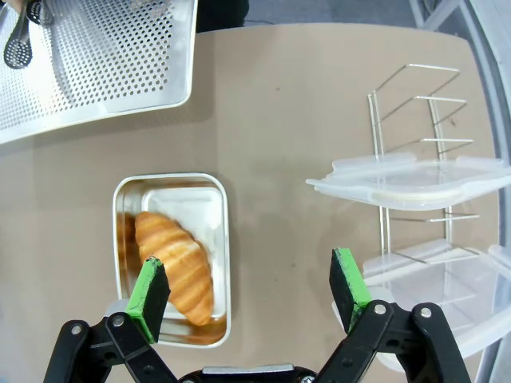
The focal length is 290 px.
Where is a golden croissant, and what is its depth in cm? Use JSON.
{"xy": [160, 238], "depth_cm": 30.6}
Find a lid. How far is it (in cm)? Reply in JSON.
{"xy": [396, 187], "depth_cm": 17.0}
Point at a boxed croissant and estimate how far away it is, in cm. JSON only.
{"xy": [171, 219], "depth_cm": 34.1}
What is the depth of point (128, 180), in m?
0.29
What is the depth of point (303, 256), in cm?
32.9
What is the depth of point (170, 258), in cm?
29.7
